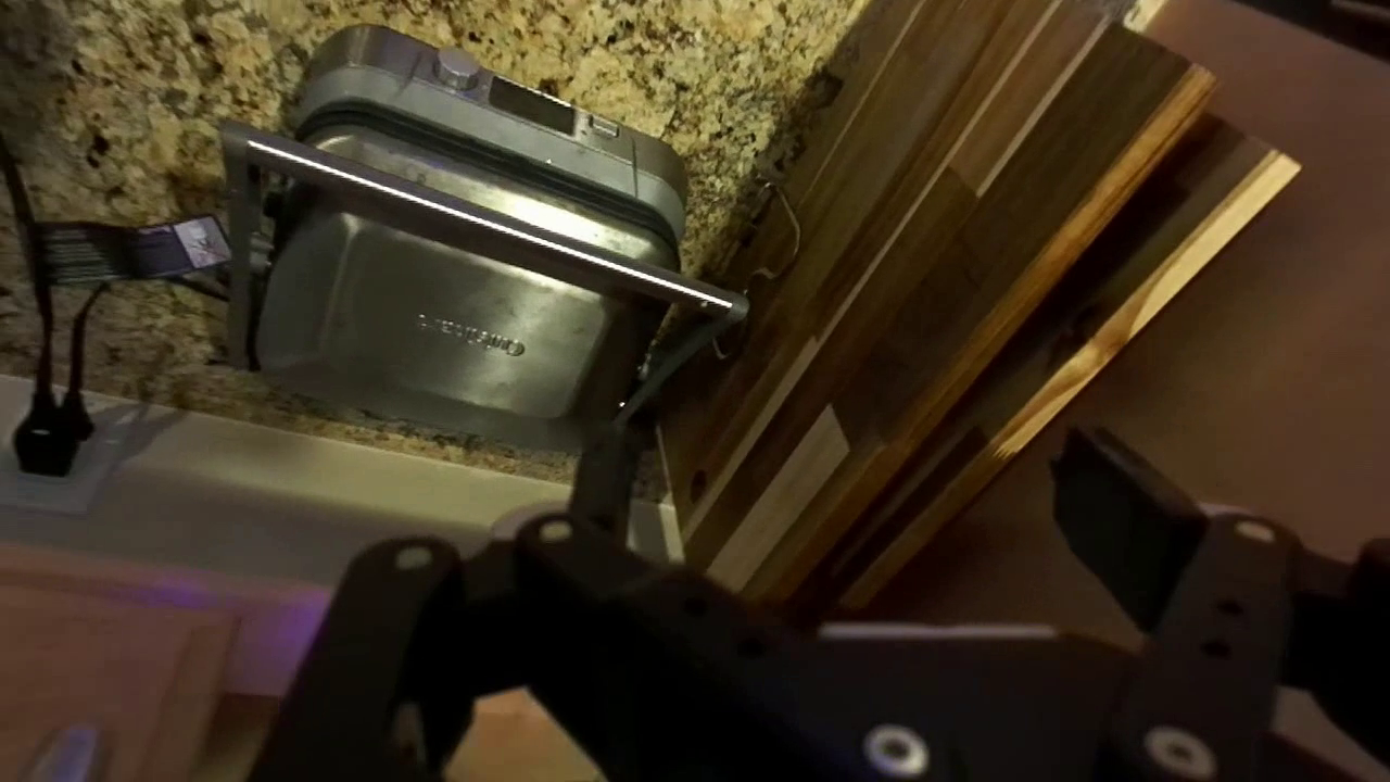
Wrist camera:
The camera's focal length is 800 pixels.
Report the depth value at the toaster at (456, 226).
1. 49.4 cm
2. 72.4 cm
1

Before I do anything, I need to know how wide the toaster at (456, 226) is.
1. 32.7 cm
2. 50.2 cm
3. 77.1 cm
1

